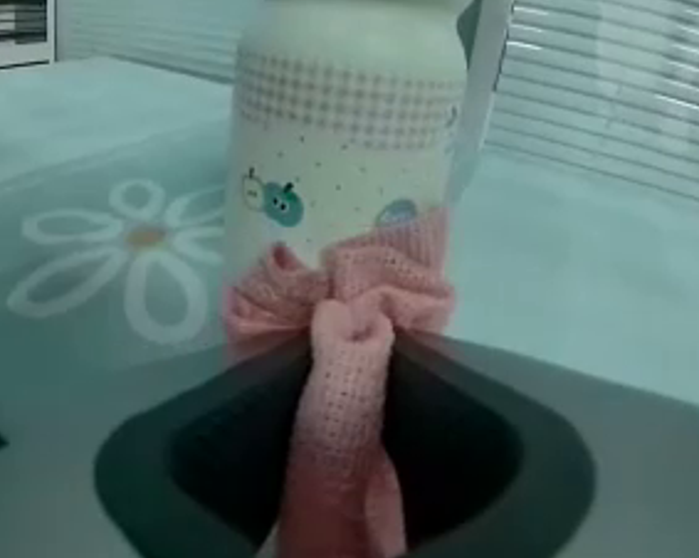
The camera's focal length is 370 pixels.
What distance is the container seen at (349, 97) from the camera at? Roughly is fine.
Answer: The container seen at (349, 97) sits about 9cm away.
Along the viewing direction, how far away is point (608, 369)? Roughly is fine.
Answer: That's 18cm.
Tell me if point (35, 356) is nearer to the camera than 20cm.
Answer: Yes.
